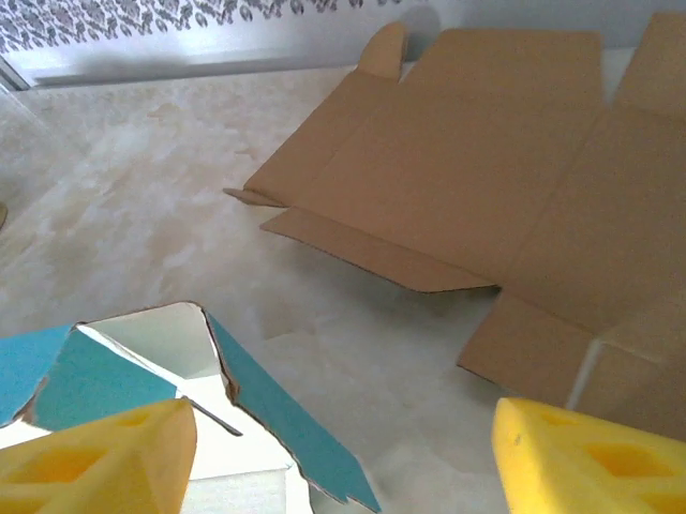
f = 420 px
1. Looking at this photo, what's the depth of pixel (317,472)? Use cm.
approximately 12.1 cm
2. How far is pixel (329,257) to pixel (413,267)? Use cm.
approximately 6.2 cm
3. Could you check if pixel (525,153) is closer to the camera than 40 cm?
yes
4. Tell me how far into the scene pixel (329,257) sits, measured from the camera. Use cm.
approximately 26.1 cm
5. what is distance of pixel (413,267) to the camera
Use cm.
approximately 21.7 cm
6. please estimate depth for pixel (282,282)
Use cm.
approximately 26.0 cm
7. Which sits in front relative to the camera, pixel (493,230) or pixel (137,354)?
pixel (137,354)
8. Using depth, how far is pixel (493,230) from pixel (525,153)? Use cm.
approximately 6.1 cm
